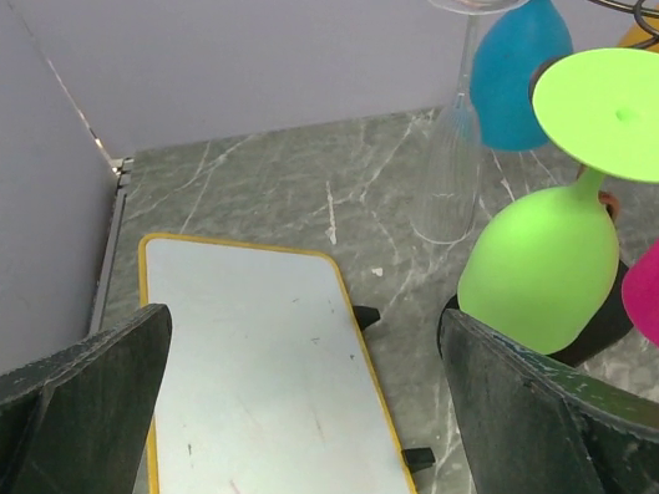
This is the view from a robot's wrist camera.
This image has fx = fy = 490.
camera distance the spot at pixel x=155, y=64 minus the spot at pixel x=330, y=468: 24 cm
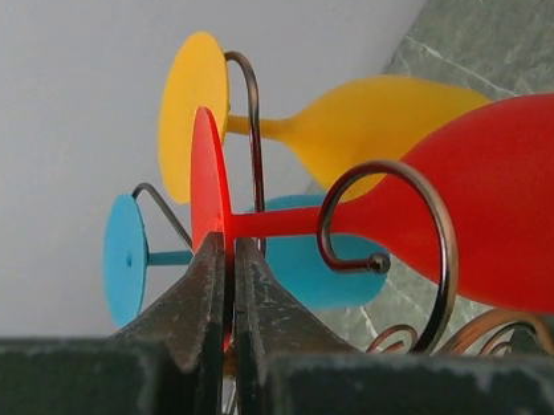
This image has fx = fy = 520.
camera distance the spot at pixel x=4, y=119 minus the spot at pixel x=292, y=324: 40 cm
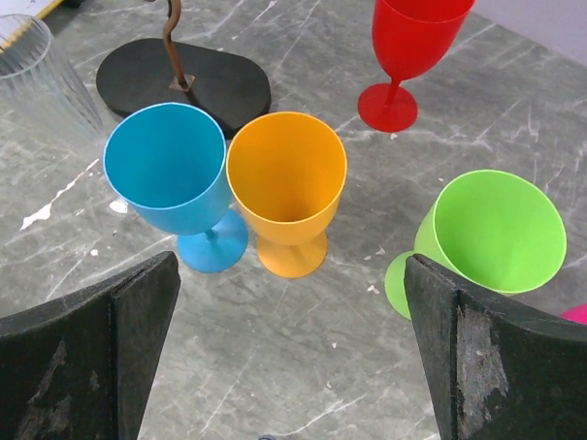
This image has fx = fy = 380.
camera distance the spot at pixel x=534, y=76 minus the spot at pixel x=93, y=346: 40 cm
